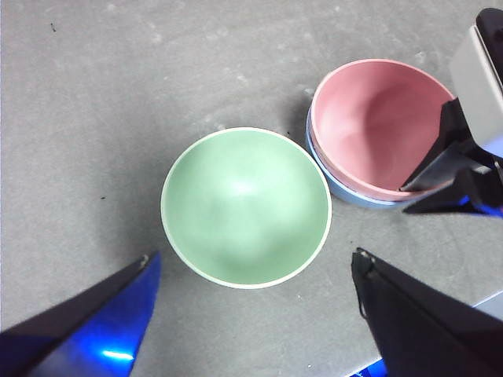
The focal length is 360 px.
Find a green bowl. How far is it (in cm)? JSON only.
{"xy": [244, 209], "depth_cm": 39.5}
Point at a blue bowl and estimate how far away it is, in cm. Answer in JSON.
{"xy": [346, 192], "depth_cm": 34.3}
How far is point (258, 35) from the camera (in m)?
0.50
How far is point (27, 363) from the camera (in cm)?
6.6
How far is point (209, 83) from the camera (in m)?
0.46
